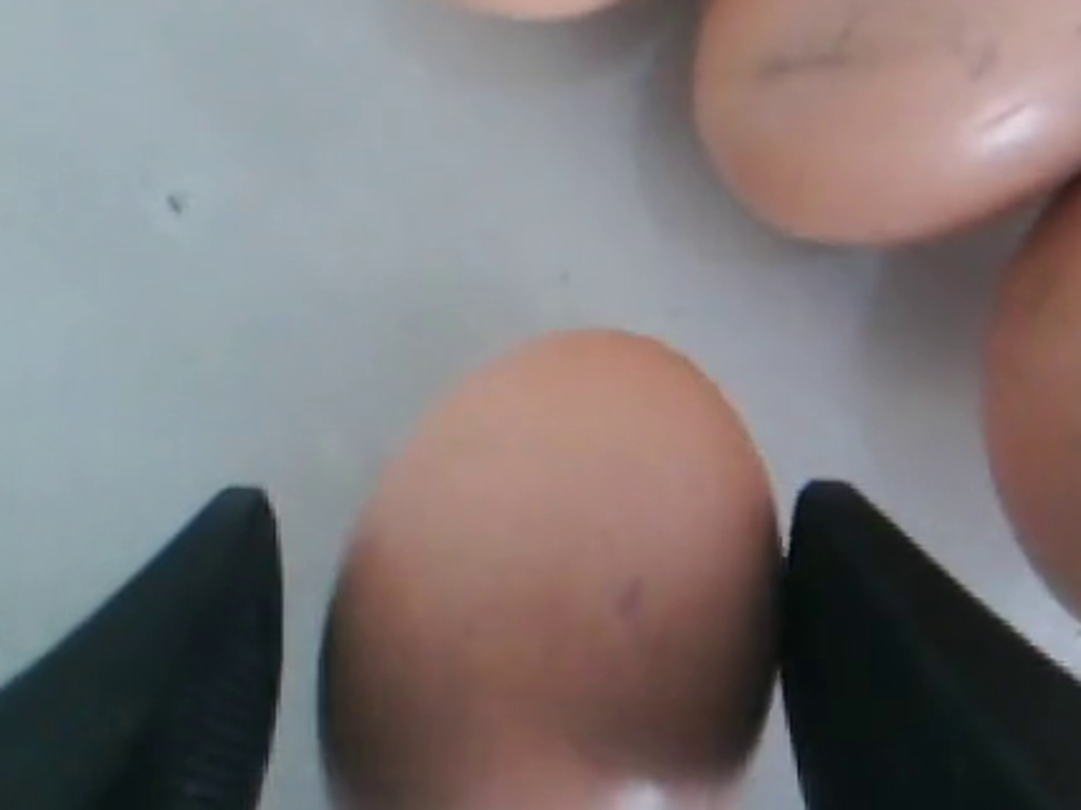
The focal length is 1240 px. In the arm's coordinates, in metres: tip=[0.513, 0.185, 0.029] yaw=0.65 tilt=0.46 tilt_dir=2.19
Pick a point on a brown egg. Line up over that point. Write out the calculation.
Brown egg: pixel (553, 629)
Spot straight below the gripper: (535, 574)
Gap right in the picture ≈ 0.000 m
Gap up in the picture ≈ 0.000 m
Picture right, in the arm's axes = (cos(yaw), sin(yaw)) = (cos(0.65), sin(0.65)) = (0.796, 0.605)
Picture up, in the arm's axes = (-sin(yaw), cos(yaw)) = (-0.605, 0.796)
Move = gap right · picture right + gap up · picture up = 0.000 · (0.796, 0.605) + 0.000 · (-0.605, 0.796) = (0.000, 0.000) m
New position = tip + move = (0.513, 0.185) + (0.000, 0.000) = (0.513, 0.185) m
Distance to move = √(0.000² + 0.000²) = 0.000 m
Already lined up (within 0.02 m)? 0.000 < 0.02, so yes
